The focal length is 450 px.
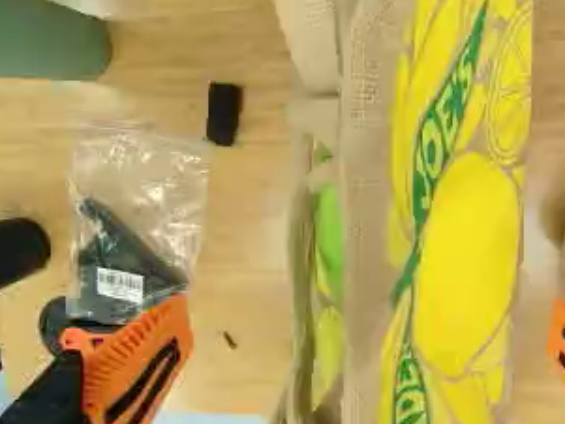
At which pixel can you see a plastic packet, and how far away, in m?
(141, 224), 0.526 m

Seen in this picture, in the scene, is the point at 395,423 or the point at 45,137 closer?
the point at 395,423

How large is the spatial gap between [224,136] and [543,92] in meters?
0.309

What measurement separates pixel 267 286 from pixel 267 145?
0.152 meters

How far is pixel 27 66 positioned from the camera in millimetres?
421

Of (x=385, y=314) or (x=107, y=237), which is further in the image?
(x=107, y=237)

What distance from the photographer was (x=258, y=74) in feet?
1.493

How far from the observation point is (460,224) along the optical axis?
0.292 meters

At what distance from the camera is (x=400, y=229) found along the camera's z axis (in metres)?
0.189

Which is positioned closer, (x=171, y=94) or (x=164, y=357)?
(x=164, y=357)

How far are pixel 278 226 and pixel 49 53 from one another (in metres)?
0.253

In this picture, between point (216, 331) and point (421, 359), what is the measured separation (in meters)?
0.310

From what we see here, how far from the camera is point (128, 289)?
0.516 meters

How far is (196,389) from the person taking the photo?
0.555 meters

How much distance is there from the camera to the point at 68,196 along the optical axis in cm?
55.3

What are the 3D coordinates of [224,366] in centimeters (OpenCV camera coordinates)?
(-6.3, 17.8, 53.7)

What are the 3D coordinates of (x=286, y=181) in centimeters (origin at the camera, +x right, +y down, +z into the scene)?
(0.6, -3.2, 46.7)

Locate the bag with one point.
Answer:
(457, 287)

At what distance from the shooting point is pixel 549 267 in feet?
1.303
